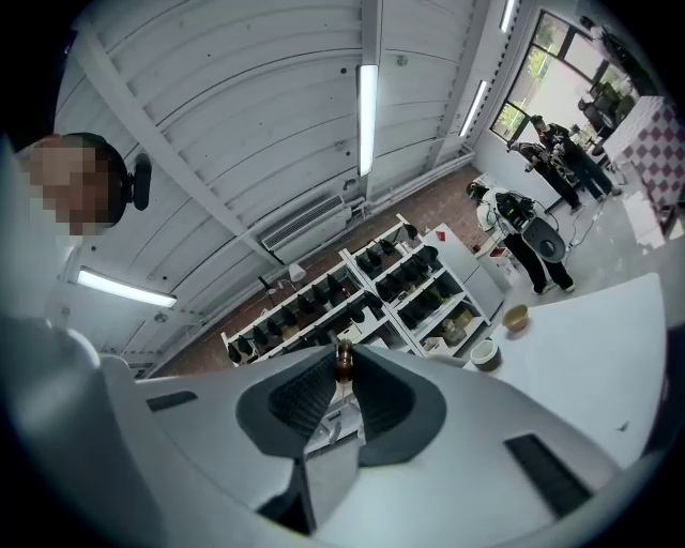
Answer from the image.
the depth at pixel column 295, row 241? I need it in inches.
107.8 inches

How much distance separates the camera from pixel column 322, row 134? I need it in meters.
1.733 meters

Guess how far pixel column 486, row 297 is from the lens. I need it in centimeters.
217.2 centimeters

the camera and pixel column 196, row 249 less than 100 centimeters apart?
No

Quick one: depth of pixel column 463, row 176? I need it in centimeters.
394.5 centimeters

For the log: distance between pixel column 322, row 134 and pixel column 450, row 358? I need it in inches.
104.1 inches

